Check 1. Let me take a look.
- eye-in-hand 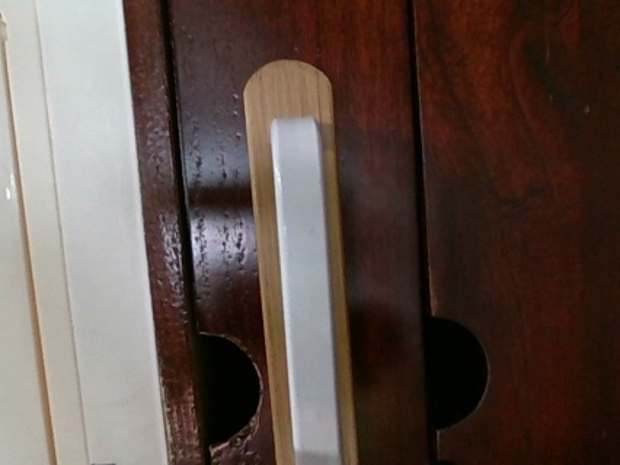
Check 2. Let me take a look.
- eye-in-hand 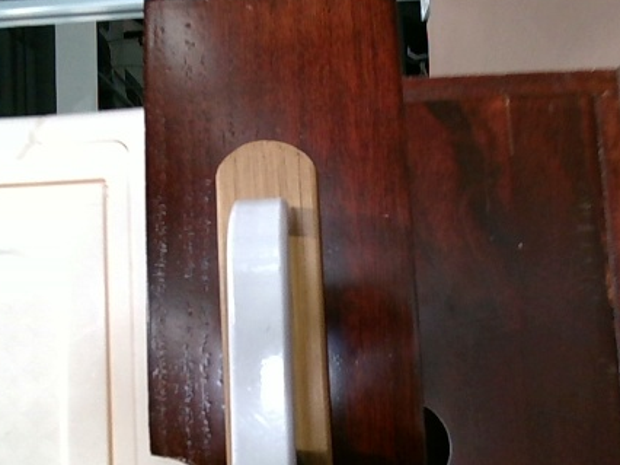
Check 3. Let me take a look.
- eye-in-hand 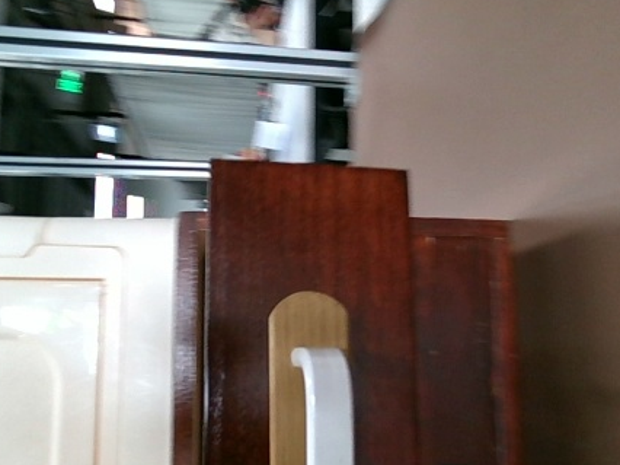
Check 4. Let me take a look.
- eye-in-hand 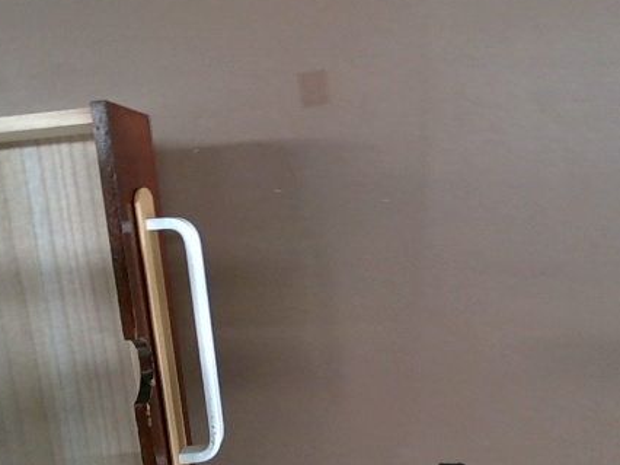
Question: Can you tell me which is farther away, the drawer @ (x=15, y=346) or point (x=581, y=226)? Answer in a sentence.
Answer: Checking the drawer @ (x=15, y=346) against point (x=581, y=226), the farther from the camera turns out to be point (x=581, y=226).

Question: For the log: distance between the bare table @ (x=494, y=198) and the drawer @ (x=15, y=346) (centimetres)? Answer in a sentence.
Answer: From the bare table @ (x=494, y=198) to the drawer @ (x=15, y=346) it is 39.0 centimetres.

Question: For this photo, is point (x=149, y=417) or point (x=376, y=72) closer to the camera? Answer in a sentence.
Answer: Measured from the camera, the closer of point (x=149, y=417) and point (x=376, y=72) is point (x=149, y=417).

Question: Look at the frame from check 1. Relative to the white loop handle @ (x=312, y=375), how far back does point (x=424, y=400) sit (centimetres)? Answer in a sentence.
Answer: Relative to the camera, point (x=424, y=400) is deeper than the white loop handle @ (x=312, y=375) by 3.3 centimetres.

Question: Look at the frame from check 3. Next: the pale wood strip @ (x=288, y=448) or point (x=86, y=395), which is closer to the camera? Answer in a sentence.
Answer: Of point (x=86, y=395) and the pale wood strip @ (x=288, y=448), the one nearer the lens is the pale wood strip @ (x=288, y=448).

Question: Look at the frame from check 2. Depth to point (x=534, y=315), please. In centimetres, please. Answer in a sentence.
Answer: Seen from the camera, point (x=534, y=315) lies at a depth of 25.3 centimetres.

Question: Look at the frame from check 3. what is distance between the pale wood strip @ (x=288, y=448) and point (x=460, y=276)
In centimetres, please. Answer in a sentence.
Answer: In the real scene, the pale wood strip @ (x=288, y=448) and point (x=460, y=276) are separated by 19.9 centimetres, point to point.

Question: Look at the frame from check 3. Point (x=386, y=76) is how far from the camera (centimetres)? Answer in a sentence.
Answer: The image puts point (x=386, y=76) at a depth of 61.5 centimetres.

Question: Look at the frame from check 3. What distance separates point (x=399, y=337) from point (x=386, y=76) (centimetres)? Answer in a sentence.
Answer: The Euclidean distance from point (x=399, y=337) to point (x=386, y=76) measures 44.5 centimetres.

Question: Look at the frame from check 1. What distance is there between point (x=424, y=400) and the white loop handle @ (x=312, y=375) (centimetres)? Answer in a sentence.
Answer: Taking depth into account, point (x=424, y=400) and the white loop handle @ (x=312, y=375) are 5.4 centimetres apart.

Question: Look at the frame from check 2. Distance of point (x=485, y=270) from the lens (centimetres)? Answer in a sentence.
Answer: Seen from the camera, point (x=485, y=270) lies at a depth of 25.6 centimetres.

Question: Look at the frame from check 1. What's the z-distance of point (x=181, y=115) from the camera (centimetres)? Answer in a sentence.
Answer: Point (x=181, y=115) has a depth from the camera of 18.9 centimetres.

